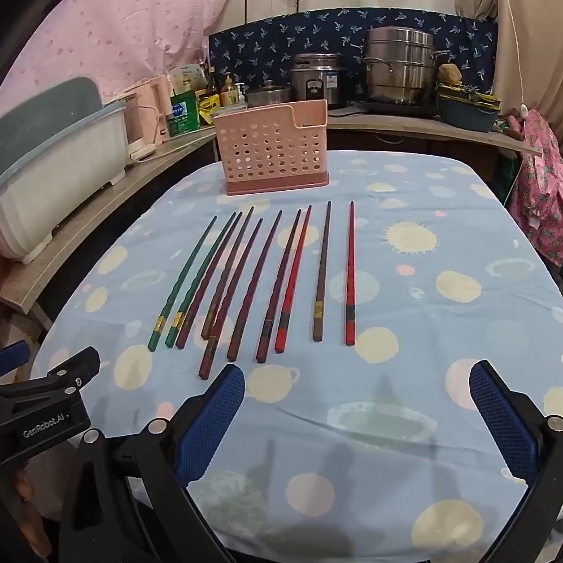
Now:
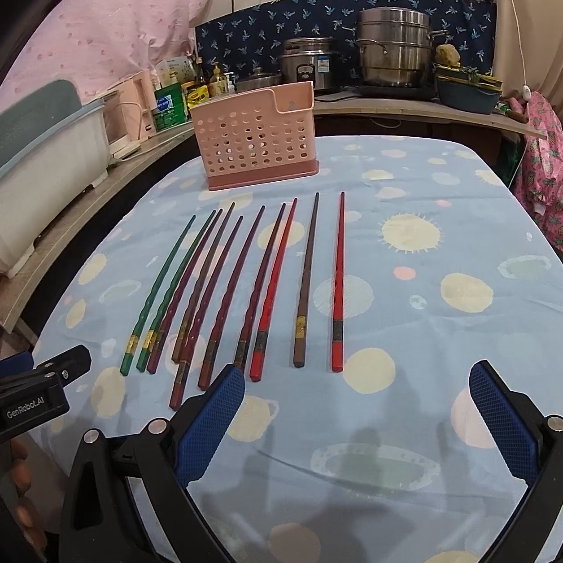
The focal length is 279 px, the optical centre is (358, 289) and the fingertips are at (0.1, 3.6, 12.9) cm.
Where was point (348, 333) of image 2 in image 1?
[358, 316]
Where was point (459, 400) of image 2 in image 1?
[451, 371]
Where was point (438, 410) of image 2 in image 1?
[434, 378]
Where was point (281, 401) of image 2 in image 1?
[301, 368]
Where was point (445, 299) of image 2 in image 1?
[439, 291]
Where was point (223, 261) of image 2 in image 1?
[246, 256]
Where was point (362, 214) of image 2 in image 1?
[368, 221]
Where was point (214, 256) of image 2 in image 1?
[237, 252]
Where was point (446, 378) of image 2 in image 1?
[440, 353]
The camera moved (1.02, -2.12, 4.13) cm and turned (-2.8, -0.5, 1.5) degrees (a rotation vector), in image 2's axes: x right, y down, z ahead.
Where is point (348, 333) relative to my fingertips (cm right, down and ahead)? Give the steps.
Same point in image 1: (358, 316)
Lens distortion: small
With the camera's turn undone = (358, 316) rotated by (2.8, 0.5, -1.5) degrees = (361, 302)
Disparity in y = 302 - 333 = -31 px
Pixels from centre = 302 - 289 = 13 px
Depth = (focal length * move down - pixels from centre * move ahead) / disparity = (279 * (-2.12) - 13 * 4.13) / (-31) = (-591.48 - 53.69) / (-31) = -645.17 / (-31) = 20.8 cm
Right of the camera = (x - centre x) * depth / focal length = (348 - 358) * 20.8 / 279 = -0.7 cm
Down from the camera = (y - centre y) * depth / focal length = (333 - 289) * 20.8 / 279 = 3.3 cm
From the fingertips = (right, down, depth) - fingertips = (-0.7, 3.3, 20.8) - (0.1, 3.6, 12.9) = (-0.8, -0.3, 7.9) cm
Between the fingers? no
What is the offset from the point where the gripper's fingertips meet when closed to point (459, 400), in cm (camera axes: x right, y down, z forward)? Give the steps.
Same point in image 1: (451, 371)
Lens distortion: too large to triangulate
Estimated depth ~ 16.2 cm
Right of the camera ~ 6.5 cm
Down from the camera ~ 7.2 cm
From the fingertips = (right, down, depth) - fingertips = (6.5, 7.2, 16.2) - (0.1, 3.6, 12.9) = (6.4, 3.6, 3.3) cm
Between the fingers? no
